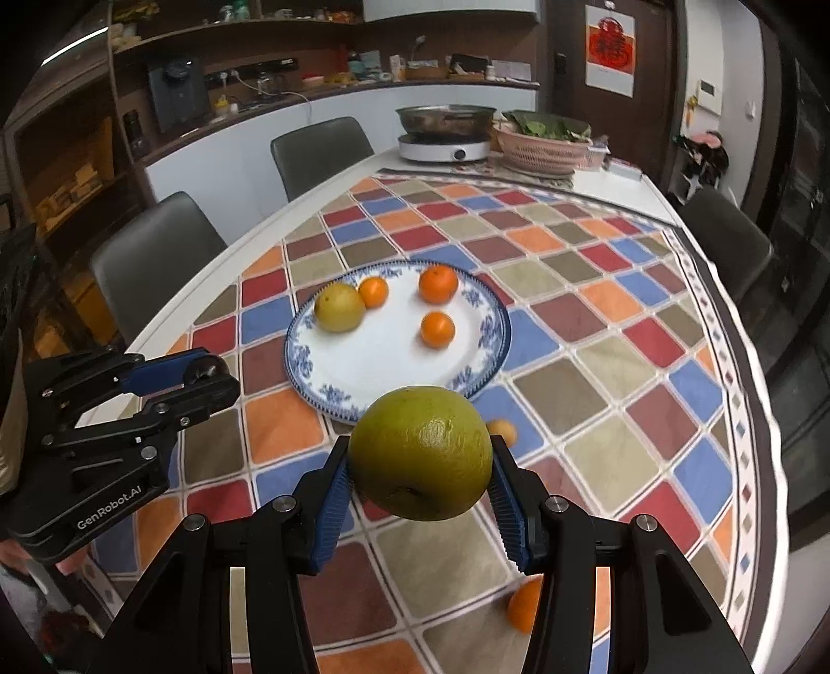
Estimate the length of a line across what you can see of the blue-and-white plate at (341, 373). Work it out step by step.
True size ~ 21.8 cm
Edges: (285, 361), (506, 311)
Apparent size = sqrt((506 - 285)**2 + (361 - 311)**2) = 227 px
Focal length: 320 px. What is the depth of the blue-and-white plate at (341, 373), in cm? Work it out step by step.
Distance from the camera = focal length * true size / apparent size = 320 * 21.8 / 227 = 30.7 cm
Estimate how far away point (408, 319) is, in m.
0.322
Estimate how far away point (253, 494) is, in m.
0.211
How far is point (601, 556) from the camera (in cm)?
6.2
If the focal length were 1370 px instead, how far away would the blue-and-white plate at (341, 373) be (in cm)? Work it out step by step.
Distance from the camera = focal length * true size / apparent size = 1370 * 21.8 / 227 = 131.6 cm
